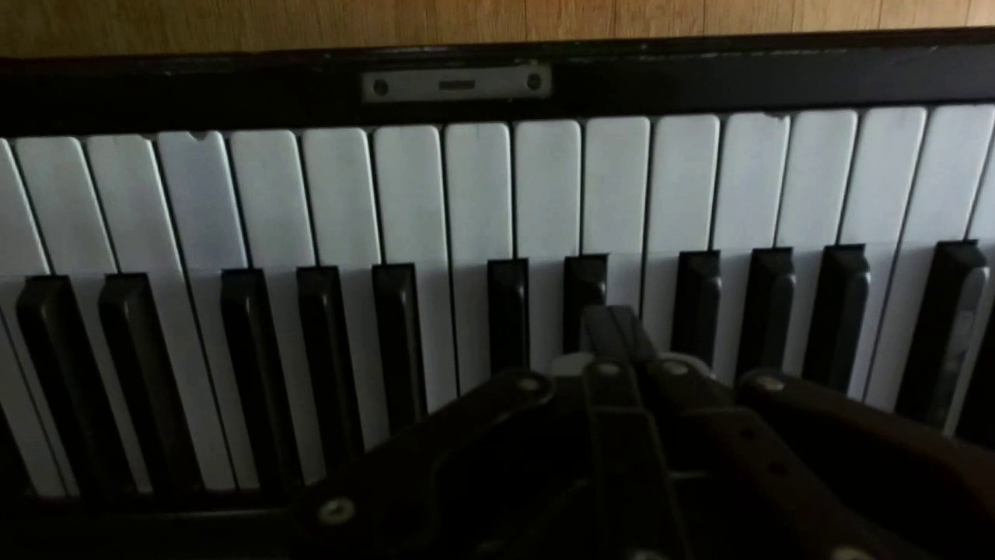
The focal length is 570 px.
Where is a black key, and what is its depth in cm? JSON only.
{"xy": [50, 320], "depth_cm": 20.1}
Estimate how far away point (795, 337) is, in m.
0.219
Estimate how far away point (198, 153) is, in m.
0.191
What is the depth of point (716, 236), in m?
0.206
